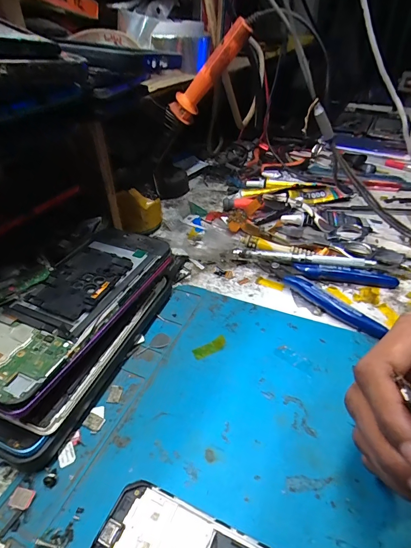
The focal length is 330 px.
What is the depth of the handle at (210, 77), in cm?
34.2
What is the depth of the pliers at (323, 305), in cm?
29.7
